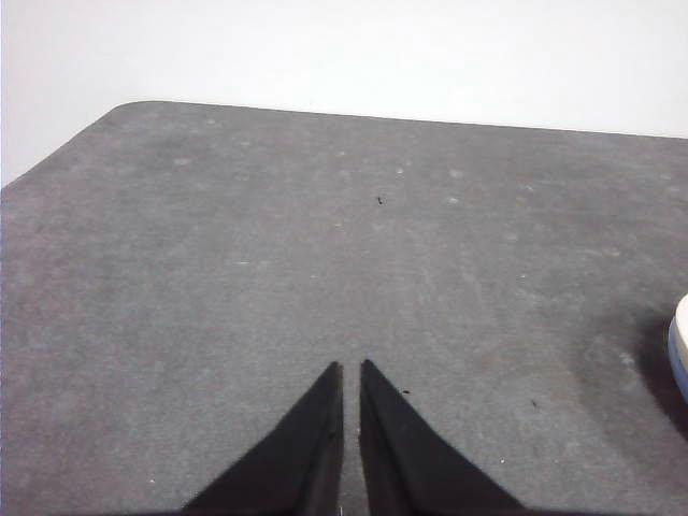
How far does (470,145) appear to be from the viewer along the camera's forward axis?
2.102ft

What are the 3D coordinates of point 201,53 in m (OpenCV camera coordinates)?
(-0.200, -0.274, 0.653)

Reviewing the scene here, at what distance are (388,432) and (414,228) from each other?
361mm

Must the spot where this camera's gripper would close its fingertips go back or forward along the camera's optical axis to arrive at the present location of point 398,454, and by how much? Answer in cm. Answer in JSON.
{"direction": "back", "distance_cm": 4.4}

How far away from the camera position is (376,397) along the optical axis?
0.331 ft

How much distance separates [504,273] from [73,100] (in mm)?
628

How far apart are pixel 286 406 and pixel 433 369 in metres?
0.091

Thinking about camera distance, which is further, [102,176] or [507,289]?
[102,176]

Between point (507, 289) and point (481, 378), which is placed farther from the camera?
point (507, 289)

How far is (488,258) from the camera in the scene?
0.404 meters

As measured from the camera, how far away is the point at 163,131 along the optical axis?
23.52 inches

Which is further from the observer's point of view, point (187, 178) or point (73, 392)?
point (187, 178)

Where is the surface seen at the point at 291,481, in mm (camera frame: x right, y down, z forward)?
(-9, 33, 73)

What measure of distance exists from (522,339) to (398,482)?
0.887 ft

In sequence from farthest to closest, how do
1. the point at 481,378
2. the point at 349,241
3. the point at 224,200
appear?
the point at 224,200 > the point at 349,241 > the point at 481,378

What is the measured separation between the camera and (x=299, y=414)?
9.4 cm

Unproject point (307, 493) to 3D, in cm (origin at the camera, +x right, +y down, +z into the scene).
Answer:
(-0.7, 3.7, 7.7)

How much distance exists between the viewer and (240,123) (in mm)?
646

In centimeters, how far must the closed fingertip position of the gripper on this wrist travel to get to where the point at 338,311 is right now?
20.8

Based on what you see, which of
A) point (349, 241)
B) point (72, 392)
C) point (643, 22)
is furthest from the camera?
point (643, 22)

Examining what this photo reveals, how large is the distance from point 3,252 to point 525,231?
42.5 centimetres

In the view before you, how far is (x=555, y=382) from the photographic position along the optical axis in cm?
29.2

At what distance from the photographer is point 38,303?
31.5 cm

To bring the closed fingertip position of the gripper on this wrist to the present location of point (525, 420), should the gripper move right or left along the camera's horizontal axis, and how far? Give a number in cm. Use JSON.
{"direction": "right", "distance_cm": 9.3}

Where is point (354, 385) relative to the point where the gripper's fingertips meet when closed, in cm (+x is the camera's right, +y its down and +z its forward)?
(0.0, 4.3, 15.4)

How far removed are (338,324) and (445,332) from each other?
0.233 feet

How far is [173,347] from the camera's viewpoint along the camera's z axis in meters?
0.291
